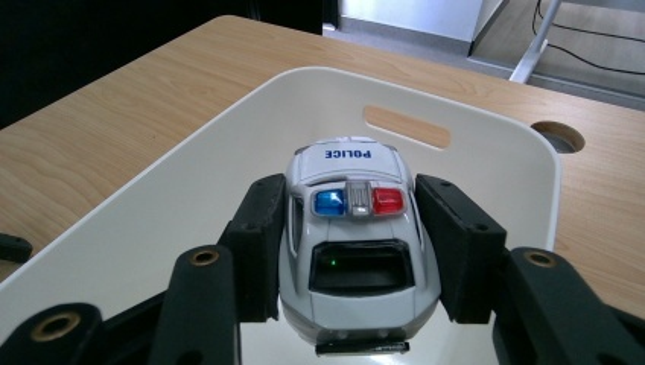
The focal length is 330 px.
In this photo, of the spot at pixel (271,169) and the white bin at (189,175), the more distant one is the spot at pixel (271,169).
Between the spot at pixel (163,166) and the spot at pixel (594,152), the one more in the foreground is the spot at pixel (163,166).
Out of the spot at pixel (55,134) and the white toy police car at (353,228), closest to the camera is the white toy police car at (353,228).
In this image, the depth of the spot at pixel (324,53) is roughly 469 millimeters.
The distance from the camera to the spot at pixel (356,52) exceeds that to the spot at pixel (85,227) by 295 millimeters.
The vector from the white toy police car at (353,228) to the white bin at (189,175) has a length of 166 millimeters.
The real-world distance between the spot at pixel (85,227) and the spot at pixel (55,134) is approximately 287 millimeters.
